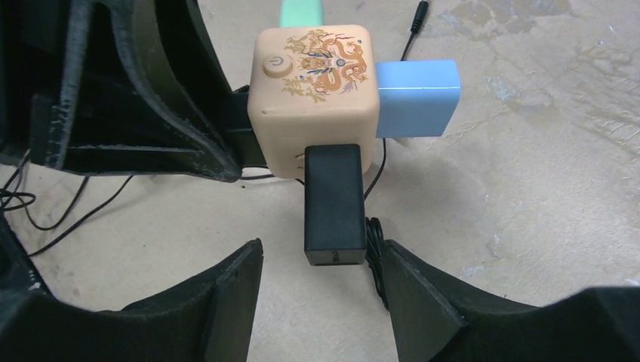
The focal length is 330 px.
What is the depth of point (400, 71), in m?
0.159
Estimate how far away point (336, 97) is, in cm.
13.6
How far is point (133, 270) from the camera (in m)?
0.272
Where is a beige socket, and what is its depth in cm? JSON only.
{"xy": [314, 99], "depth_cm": 13.6}
